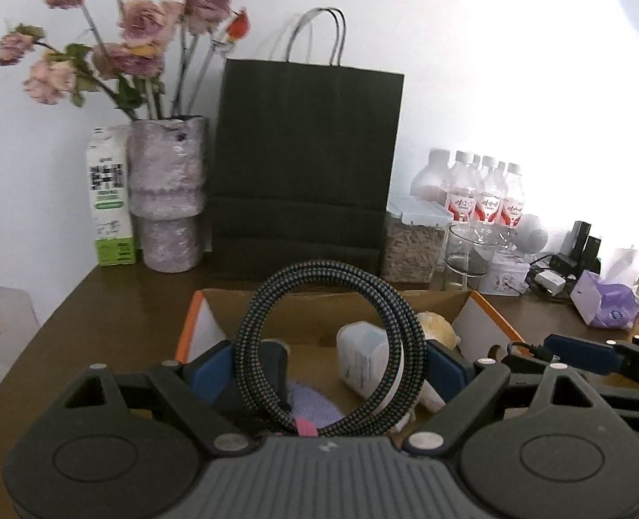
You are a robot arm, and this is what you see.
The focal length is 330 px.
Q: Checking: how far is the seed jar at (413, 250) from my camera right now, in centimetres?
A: About 51.9 cm
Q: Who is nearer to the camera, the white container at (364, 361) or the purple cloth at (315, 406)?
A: The purple cloth
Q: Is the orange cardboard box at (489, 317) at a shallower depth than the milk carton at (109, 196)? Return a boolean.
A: True
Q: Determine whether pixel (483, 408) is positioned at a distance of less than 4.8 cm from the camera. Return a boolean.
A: False
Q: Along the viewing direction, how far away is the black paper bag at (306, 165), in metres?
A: About 0.452 m
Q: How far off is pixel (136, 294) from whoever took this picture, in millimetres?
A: About 438 mm
